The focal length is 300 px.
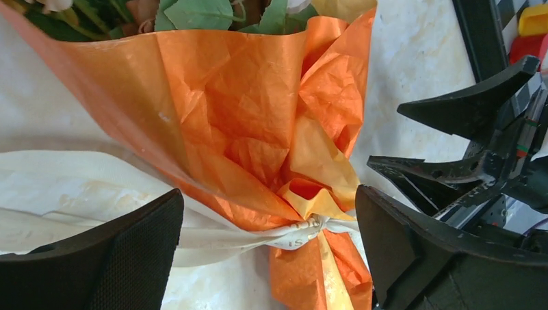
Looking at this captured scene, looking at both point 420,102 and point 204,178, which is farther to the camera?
point 420,102

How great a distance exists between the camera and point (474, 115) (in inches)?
10.83

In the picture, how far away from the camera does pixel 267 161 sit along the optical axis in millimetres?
209

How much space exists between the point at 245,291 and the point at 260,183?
13.4 cm

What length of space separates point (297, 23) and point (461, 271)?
0.550 ft

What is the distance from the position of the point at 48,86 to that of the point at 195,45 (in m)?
0.096

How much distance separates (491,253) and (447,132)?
282 millimetres

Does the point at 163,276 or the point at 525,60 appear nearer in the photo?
the point at 163,276

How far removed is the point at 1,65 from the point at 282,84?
6.27 inches

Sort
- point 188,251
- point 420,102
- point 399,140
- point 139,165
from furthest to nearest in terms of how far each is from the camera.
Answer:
point 399,140, point 420,102, point 188,251, point 139,165

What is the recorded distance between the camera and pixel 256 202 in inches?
7.86

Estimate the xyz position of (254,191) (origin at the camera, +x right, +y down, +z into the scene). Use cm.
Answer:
(-1.4, 2.5, 20.1)

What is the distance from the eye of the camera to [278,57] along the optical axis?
168 mm

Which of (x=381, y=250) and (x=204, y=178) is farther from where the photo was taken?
(x=204, y=178)

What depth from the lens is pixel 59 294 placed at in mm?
63

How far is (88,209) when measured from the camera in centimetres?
20.0

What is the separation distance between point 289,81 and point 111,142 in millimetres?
127

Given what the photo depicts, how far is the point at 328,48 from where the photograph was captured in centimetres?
19.7

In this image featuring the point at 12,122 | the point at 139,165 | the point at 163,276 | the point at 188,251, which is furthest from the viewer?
the point at 188,251

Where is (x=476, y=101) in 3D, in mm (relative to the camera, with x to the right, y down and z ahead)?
(181, -48, 263)

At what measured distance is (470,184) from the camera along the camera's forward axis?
218mm

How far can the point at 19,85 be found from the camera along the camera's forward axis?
17.0 cm

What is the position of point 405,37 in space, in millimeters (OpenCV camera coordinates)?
(149, -133, 334)
